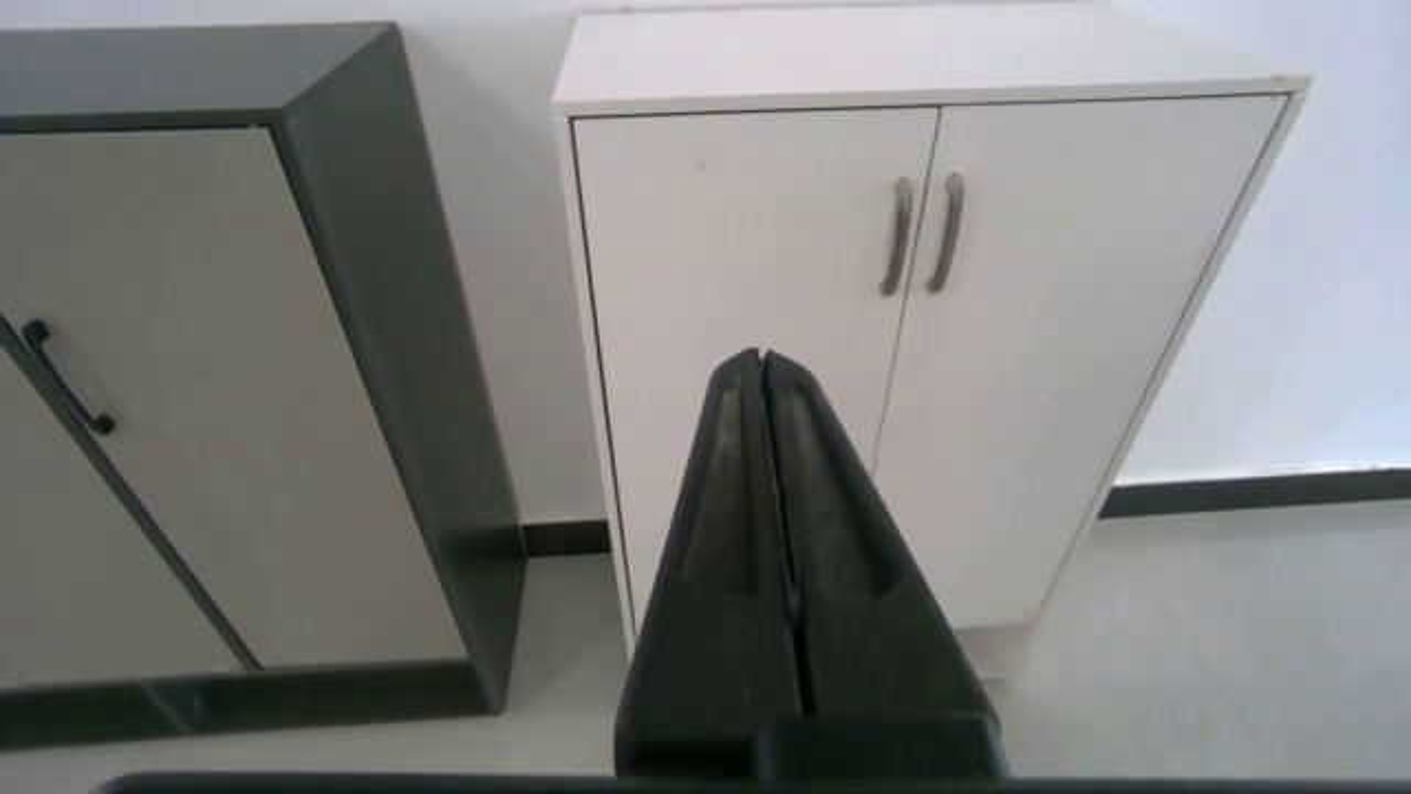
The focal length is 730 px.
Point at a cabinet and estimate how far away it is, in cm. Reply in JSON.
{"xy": [927, 331], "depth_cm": 61.7}
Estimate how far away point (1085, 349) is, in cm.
64.1
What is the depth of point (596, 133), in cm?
48.2
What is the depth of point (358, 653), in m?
0.856
